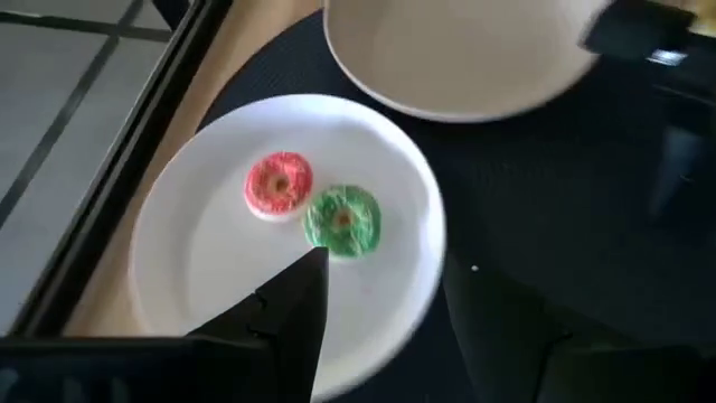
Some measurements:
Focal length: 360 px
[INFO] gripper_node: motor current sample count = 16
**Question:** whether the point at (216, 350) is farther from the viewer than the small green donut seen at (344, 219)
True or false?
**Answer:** False.

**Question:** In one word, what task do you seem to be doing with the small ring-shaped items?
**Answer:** Picking

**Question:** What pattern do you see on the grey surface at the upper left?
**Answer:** It has dark lines dividing it into tile-like sections.

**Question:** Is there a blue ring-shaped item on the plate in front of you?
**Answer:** No, there is no blue ring-shaped item on the plate.

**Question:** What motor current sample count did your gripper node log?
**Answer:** 16 samples

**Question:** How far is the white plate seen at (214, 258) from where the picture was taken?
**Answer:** About 235 mm.

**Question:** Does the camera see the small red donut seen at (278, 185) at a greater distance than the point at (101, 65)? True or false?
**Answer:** False.

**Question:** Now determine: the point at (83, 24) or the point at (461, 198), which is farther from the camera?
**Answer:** The point at (83, 24).

